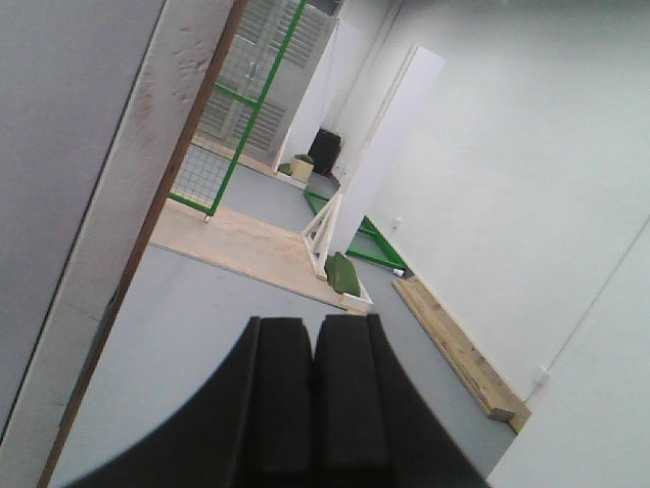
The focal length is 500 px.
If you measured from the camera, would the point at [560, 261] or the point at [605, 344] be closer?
point at [605, 344]
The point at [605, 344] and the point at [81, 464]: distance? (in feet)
5
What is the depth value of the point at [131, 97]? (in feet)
1
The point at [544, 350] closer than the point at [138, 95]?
no
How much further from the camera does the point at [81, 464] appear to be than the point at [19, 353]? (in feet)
4
